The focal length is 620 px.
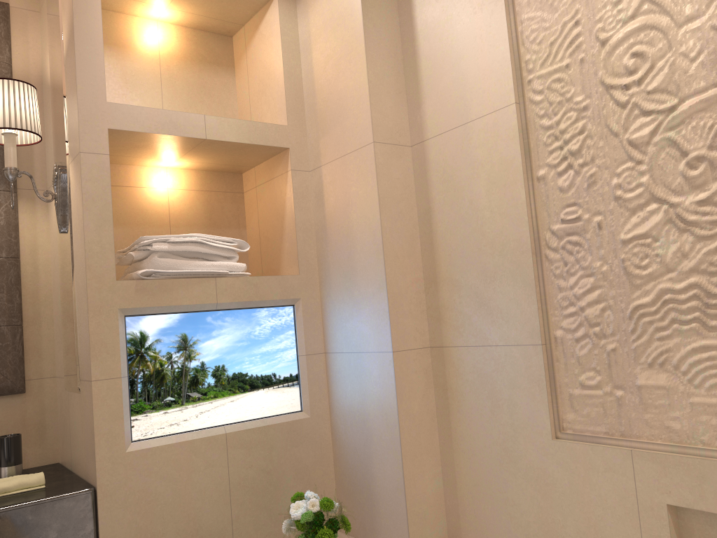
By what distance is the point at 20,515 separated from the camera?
156 cm

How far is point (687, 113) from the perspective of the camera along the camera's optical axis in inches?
51.6

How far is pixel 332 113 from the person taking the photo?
6.80ft

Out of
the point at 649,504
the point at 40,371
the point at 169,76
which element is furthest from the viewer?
the point at 169,76

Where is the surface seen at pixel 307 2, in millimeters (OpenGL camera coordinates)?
(-179, 938, -2186)

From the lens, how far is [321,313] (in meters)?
2.16

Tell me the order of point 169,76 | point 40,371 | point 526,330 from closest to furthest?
point 526,330, point 40,371, point 169,76

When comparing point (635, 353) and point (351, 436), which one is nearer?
point (635, 353)

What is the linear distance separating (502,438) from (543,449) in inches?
5.4

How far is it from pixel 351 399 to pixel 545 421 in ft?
2.17

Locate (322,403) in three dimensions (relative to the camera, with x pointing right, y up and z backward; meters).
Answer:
(-0.12, -0.46, -2.12)

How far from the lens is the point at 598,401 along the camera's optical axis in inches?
58.9

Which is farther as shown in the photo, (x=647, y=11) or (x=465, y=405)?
(x=465, y=405)

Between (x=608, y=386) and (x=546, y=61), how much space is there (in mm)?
829

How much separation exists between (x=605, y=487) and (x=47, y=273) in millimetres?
1833

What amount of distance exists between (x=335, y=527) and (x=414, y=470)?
29 cm

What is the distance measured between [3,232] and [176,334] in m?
0.70

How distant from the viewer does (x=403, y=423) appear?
1.84 metres

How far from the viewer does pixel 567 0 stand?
1542mm

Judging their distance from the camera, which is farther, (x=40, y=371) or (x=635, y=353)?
(x=40, y=371)

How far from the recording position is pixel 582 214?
152 centimetres

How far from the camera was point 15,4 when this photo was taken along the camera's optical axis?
215 centimetres

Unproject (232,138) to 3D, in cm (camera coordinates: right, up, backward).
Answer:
(-41, 43, -203)
